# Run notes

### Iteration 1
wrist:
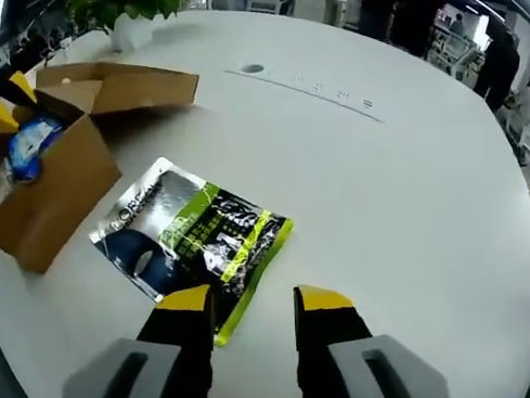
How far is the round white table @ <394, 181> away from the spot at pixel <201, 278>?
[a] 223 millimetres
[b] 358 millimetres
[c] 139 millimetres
a

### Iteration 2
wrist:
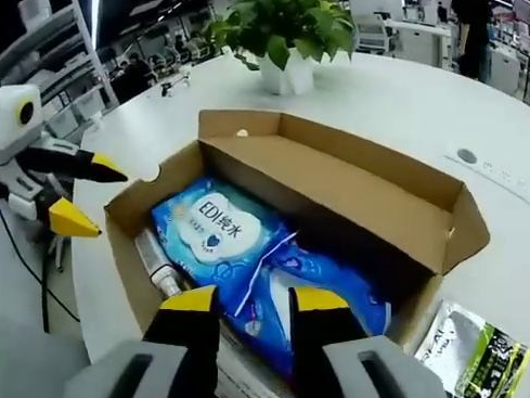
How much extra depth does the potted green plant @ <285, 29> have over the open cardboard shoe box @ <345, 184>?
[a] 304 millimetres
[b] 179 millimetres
b
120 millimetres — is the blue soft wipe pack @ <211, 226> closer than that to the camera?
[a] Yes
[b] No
b

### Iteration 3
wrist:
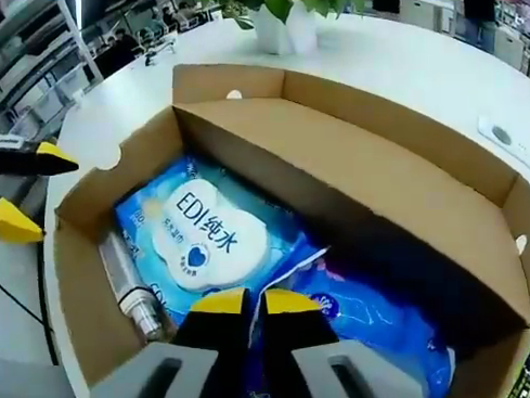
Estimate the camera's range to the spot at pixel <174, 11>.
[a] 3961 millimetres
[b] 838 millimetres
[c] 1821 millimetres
a
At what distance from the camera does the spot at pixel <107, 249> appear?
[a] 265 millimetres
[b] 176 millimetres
b
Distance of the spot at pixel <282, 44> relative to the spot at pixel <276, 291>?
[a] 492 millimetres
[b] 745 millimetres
a
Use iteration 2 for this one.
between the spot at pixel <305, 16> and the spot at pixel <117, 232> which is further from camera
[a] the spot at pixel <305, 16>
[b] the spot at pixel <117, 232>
a
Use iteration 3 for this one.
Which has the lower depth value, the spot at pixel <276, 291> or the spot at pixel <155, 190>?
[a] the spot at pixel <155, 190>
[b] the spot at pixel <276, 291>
b

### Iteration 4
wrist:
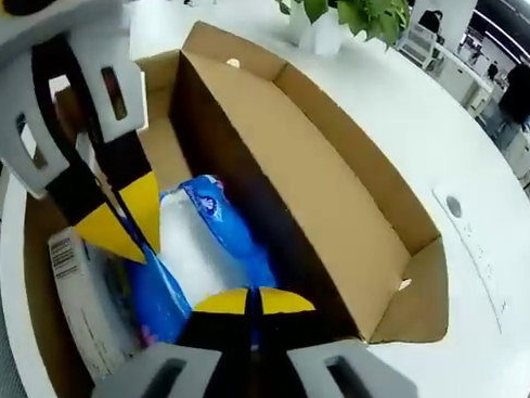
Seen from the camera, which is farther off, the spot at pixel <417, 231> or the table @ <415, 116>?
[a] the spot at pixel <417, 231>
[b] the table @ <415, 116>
b
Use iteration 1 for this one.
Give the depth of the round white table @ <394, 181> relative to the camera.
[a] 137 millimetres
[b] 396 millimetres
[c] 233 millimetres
c
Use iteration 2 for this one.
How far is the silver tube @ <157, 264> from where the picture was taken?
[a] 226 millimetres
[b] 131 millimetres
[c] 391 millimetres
a
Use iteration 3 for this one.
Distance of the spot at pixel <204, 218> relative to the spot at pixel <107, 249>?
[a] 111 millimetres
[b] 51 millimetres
a
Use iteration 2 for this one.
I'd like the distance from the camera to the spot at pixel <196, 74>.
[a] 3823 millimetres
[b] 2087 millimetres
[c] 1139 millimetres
c
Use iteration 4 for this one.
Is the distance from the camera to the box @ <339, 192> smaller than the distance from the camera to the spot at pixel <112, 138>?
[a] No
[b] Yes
a
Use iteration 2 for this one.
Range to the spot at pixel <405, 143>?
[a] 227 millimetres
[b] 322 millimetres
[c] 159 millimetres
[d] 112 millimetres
b
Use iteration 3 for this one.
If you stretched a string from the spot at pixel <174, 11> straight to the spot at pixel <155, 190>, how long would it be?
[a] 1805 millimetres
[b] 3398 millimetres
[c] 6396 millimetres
c
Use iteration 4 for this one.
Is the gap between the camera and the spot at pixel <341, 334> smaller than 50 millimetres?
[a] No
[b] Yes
a
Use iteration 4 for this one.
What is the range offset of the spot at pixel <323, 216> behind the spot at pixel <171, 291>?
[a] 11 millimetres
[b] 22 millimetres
b
